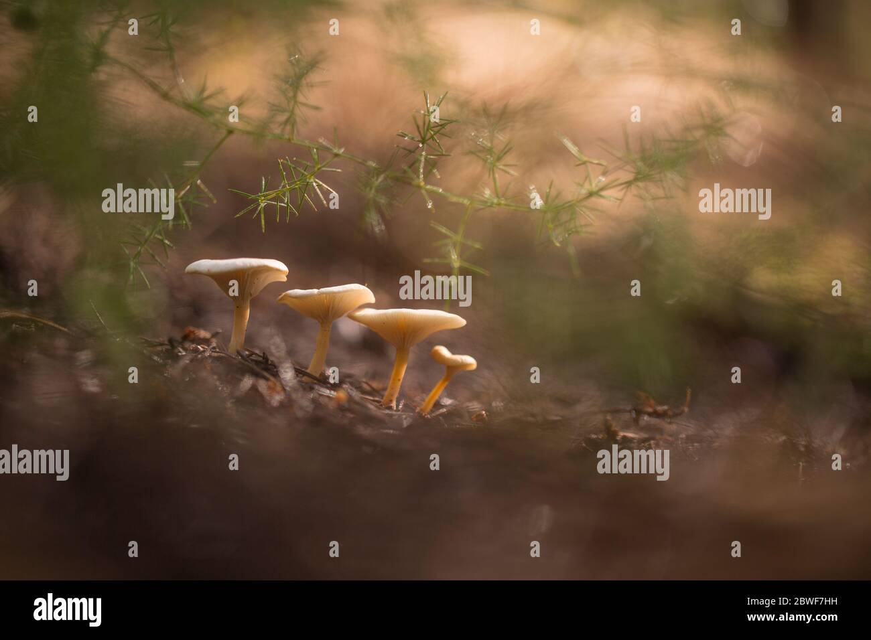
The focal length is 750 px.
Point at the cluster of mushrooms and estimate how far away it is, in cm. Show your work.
Location: (331, 310)
Endpoints: (187, 266), (475, 367)
Size in the image = sqrt((475 - 187)**2 + (367 - 266)**2) = 305 px
Actual size ~ 10.6 cm
Depth = focal length * actual size / size in the image = 750 * 10.6 / 305 = 26.1 cm
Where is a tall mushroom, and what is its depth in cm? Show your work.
Location: (404, 335)
Endpoints: (382, 405), (427, 309)
Size in the image = sqrt((427 - 382)**2 + (405 - 309)**2) = 106 px
Actual size ~ 3.7 cm
Depth = focal length * actual size / size in the image = 750 * 3.7 / 106 = 26.2 cm
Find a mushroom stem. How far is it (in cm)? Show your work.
Location: (396, 378)
Endpoints: (388, 406), (405, 347)
Size in the image = sqrt((405 - 388)**2 + (406 - 347)**2) = 61 px
Actual size ~ 2.2 cm
Depth = focal length * actual size / size in the image = 750 * 2.2 / 61 = 27.0 cm
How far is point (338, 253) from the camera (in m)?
0.345
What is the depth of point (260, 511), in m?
0.258
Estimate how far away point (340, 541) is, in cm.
26.3
